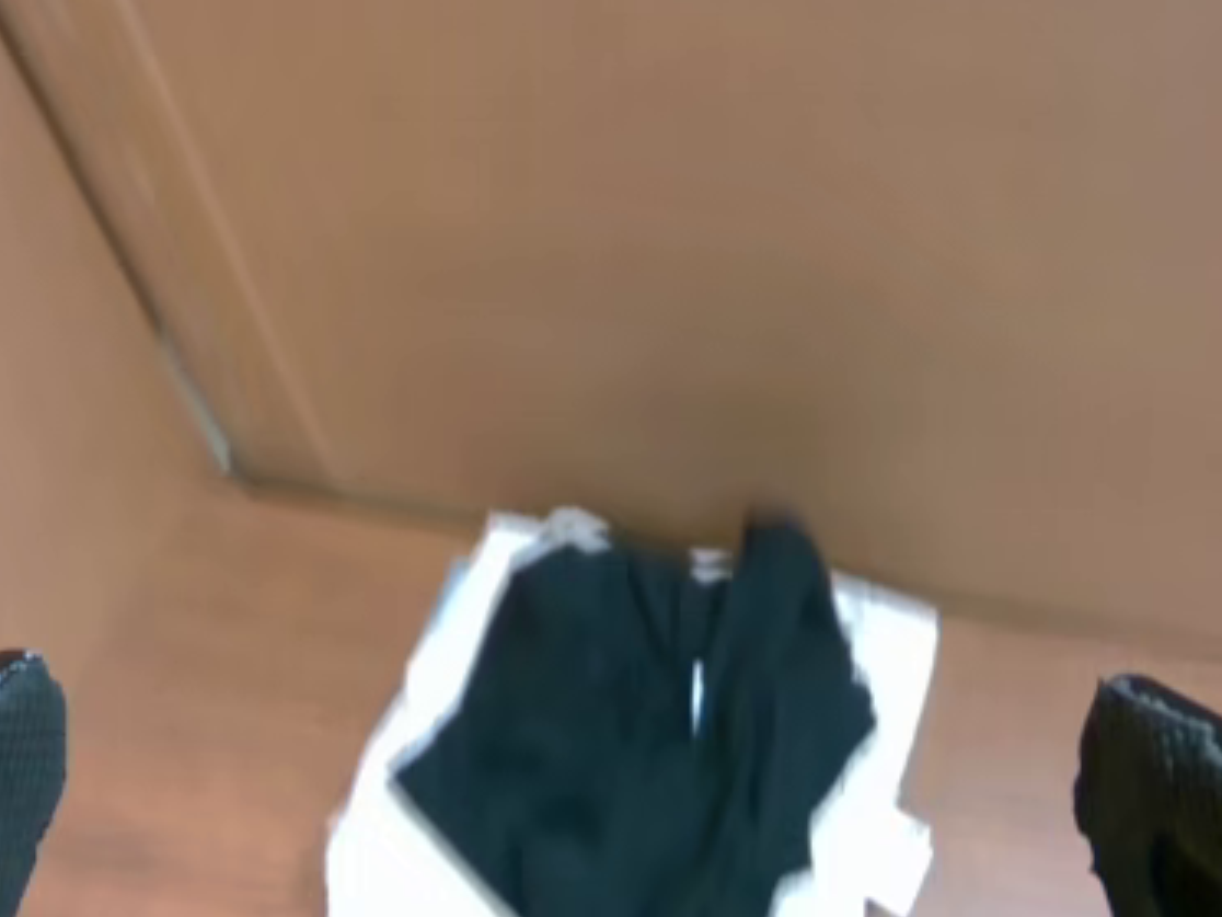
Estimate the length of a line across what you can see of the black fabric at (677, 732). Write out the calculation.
Real size ≈ 24.0 cm
Edge pixels: (397, 773), (869, 705)
Size in pixels = √((869 − 397)² + (773 − 705)²) = 477 px
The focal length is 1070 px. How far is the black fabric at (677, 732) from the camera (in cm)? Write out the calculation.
Depth = focal length × real size ÷ size in pixels = 1070 × 24.0 ÷ 477 = 53.8 cm
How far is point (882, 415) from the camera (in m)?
0.58
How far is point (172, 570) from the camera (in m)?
0.78
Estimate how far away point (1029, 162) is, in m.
0.43
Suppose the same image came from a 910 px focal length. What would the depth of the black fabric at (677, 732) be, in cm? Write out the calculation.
Depth = focal length × real size ÷ size in pixels = 910 × 24.0 ÷ 477 = 45.8 cm
